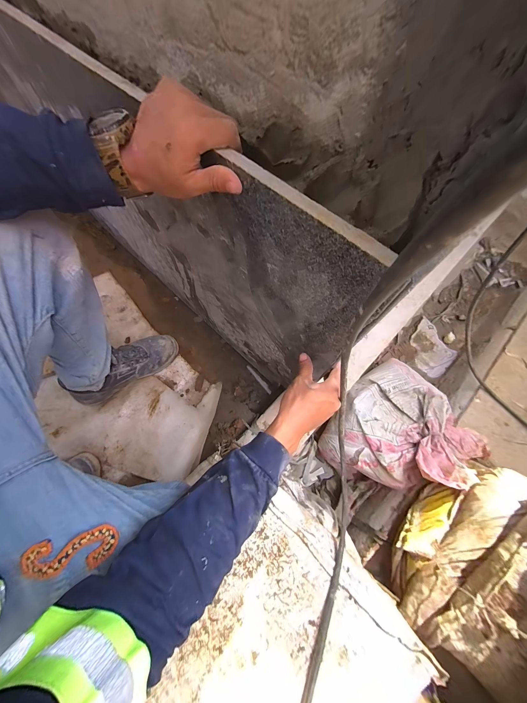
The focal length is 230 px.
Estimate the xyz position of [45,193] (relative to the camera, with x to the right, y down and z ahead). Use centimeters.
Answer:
(-22.5, -16.3, 24.1)

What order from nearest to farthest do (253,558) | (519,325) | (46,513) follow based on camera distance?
(46,513) → (253,558) → (519,325)

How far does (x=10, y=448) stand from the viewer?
0.884ft

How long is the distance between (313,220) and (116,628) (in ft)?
1.22

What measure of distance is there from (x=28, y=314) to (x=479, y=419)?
3.427ft

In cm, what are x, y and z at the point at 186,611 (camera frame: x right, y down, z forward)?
(-7.3, 24.5, 22.0)

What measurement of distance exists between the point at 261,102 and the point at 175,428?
61.1 cm

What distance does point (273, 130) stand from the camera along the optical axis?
9.38 inches

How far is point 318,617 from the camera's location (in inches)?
14.73

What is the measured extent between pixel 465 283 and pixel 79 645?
1474 millimetres

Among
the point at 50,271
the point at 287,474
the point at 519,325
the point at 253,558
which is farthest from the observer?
the point at 519,325

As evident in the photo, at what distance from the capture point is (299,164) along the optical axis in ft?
0.82

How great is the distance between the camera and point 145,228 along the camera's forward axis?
563 millimetres

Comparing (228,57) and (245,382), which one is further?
(245,382)

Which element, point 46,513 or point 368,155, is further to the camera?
point 46,513

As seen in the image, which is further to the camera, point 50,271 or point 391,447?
point 391,447

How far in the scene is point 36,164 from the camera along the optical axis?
22.4 cm

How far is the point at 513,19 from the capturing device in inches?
4.57

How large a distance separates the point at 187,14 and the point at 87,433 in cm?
75.2

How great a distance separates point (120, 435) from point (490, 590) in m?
0.79

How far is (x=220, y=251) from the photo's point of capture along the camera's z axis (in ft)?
1.23

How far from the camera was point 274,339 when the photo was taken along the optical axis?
0.47m

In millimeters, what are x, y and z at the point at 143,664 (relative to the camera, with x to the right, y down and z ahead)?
(-93, 241, 181)
